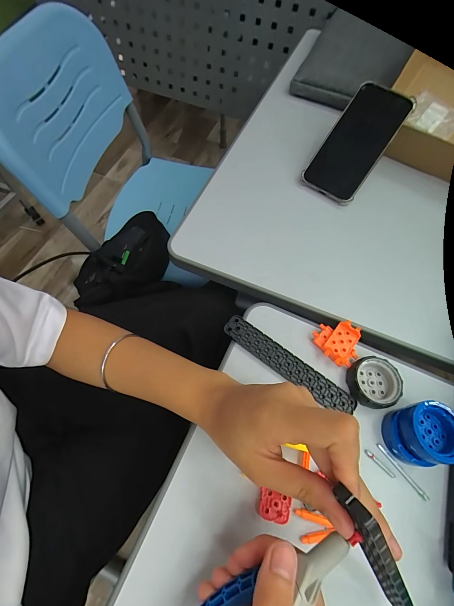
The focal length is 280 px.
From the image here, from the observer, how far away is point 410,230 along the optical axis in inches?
17.03

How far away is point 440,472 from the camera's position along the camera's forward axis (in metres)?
0.258

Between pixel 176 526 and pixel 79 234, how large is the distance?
0.541 meters

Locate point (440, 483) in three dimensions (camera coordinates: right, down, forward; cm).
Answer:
(19.2, 16.2, 25.3)

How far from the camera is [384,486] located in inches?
9.98

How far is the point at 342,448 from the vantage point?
0.464ft

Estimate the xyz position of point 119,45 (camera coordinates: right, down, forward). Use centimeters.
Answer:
(-36.8, -88.1, 97.0)

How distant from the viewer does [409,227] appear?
1.408 ft

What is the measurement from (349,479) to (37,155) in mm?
635

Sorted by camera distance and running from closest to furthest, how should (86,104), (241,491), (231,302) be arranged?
(241,491), (231,302), (86,104)

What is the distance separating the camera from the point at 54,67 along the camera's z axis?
1.738 feet

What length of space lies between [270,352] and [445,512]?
0.200 meters

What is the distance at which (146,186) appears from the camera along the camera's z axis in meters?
0.935

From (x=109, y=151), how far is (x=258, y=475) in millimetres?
1533

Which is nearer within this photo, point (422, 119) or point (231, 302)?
point (231, 302)

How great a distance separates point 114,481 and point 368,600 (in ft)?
0.956

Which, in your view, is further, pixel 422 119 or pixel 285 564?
pixel 422 119

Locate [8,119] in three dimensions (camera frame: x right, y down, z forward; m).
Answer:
(-0.340, -0.285, 0.440)

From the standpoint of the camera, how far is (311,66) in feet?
1.693

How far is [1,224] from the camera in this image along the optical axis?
1.105 metres

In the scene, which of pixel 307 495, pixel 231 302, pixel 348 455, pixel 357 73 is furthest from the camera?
pixel 357 73

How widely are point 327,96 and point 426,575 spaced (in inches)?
25.28

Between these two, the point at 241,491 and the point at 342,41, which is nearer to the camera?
the point at 241,491
